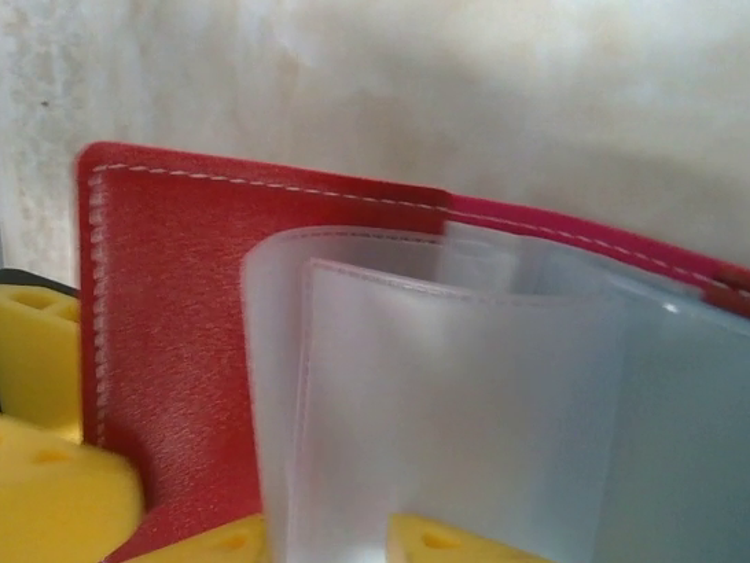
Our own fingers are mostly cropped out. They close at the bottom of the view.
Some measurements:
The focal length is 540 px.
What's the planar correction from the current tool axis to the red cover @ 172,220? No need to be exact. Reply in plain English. 3 cm to the left and 5 cm up in the end effector's frame.
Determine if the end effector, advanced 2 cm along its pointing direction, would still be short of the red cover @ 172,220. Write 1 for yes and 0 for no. 1
